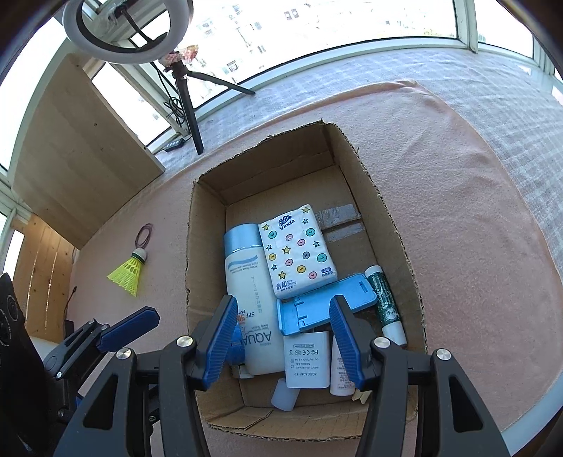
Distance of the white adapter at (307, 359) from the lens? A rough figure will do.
6 in.

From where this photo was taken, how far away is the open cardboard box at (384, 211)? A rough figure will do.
5 in.

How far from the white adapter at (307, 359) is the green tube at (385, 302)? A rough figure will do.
3 in.

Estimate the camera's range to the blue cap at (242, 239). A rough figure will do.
8 in.

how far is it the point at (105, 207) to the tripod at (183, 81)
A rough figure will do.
15 in.

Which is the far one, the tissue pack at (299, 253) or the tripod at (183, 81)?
The tripod.

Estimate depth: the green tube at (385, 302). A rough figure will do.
6 in.

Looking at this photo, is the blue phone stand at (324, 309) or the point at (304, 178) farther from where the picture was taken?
The point at (304, 178).

